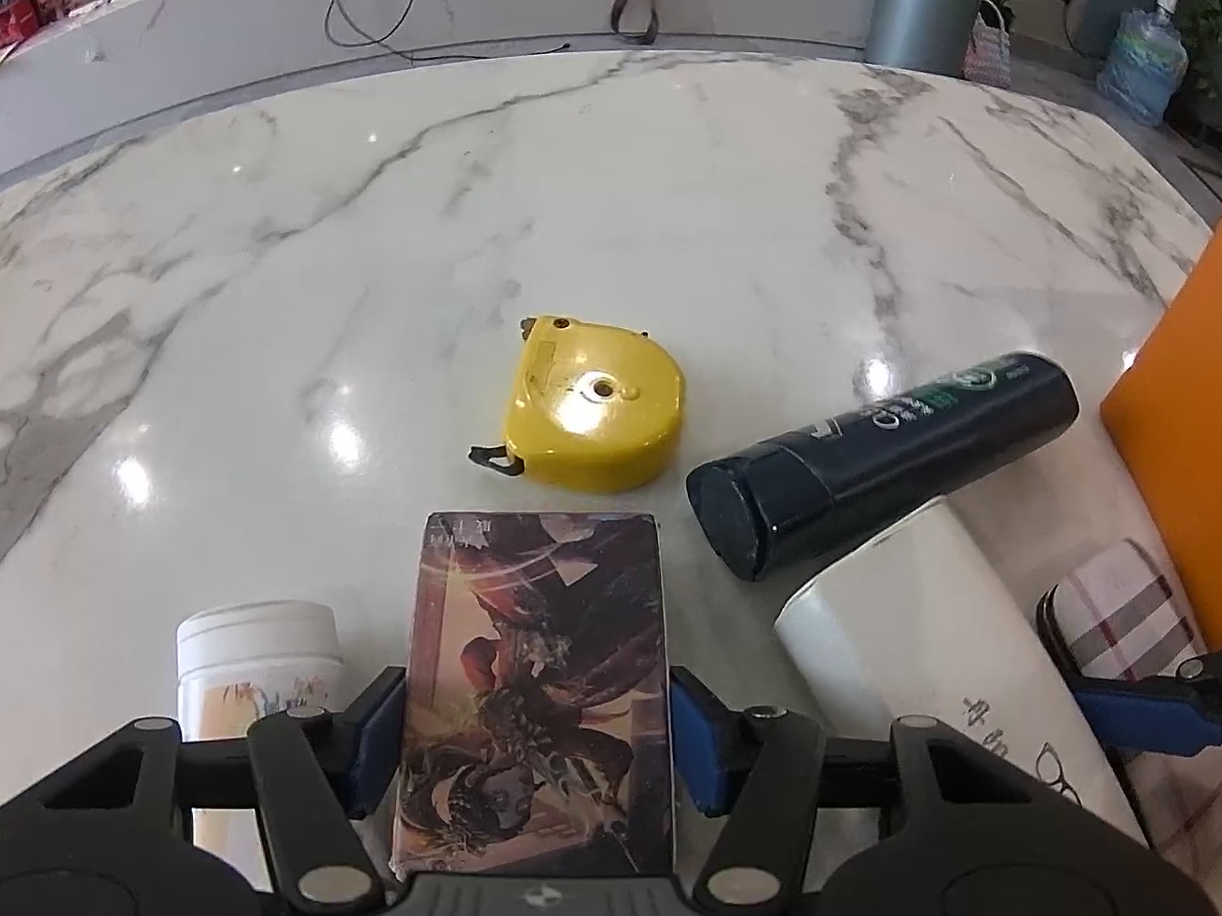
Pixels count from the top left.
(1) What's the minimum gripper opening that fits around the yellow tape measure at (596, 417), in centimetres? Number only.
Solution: 4.8
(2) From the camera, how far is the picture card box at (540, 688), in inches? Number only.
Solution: 5.1
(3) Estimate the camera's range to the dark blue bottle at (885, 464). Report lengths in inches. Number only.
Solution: 6.2
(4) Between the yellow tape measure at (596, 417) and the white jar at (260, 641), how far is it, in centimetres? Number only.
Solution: 10.2
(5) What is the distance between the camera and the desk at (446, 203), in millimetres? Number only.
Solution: 270
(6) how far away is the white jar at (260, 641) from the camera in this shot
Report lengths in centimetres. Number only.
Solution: 14.4
